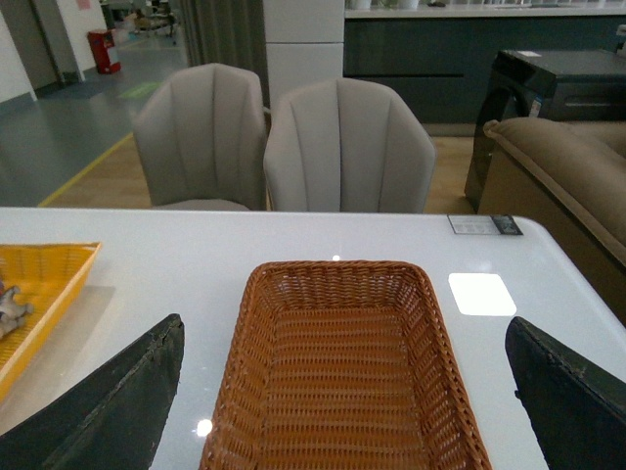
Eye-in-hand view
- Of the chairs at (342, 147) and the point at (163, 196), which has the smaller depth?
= chairs at (342, 147)
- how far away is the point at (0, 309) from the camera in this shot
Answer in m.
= 0.530
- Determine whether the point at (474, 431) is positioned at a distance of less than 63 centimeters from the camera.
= Yes.
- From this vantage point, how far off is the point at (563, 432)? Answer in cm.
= 8.0
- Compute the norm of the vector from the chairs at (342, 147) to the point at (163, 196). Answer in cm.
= 72.7
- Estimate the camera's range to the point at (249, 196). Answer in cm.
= 136.3
